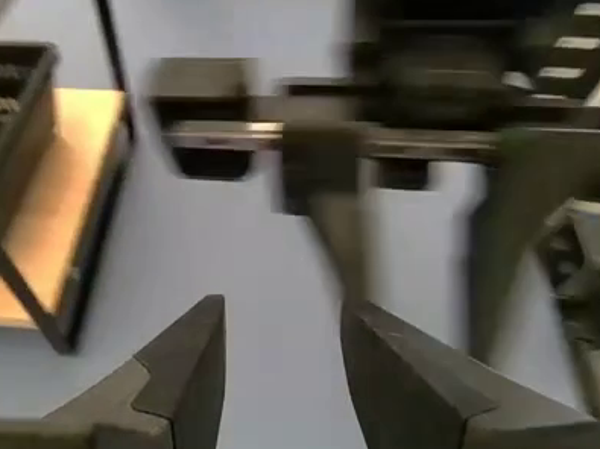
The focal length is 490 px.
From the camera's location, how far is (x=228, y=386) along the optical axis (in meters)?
0.278

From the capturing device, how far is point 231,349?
0.958 feet

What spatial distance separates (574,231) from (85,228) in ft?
0.974

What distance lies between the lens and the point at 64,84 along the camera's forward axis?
437 millimetres

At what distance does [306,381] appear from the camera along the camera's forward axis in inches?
11.20

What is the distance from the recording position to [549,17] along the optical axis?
0.151 m

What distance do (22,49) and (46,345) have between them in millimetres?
191

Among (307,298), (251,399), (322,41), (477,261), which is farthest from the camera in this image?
(322,41)

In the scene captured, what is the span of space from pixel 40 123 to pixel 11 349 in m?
0.143

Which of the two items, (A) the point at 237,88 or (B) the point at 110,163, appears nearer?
(A) the point at 237,88

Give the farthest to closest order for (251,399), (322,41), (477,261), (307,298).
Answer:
(322,41)
(307,298)
(251,399)
(477,261)

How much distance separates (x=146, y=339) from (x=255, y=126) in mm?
188

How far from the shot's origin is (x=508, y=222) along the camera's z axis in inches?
5.80

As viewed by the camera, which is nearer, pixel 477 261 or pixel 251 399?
pixel 477 261

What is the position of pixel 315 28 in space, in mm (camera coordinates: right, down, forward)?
(14, -206, 524)

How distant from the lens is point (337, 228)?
149mm

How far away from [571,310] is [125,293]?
0.916 ft

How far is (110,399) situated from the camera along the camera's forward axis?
0.060m

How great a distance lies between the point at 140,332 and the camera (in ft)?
0.961

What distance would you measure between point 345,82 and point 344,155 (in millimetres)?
29

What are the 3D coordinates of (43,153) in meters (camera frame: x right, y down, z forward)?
(-0.171, -0.047, 0.309)

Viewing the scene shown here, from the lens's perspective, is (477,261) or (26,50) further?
(26,50)

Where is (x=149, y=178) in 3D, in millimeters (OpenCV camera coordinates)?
(-118, -36, 373)
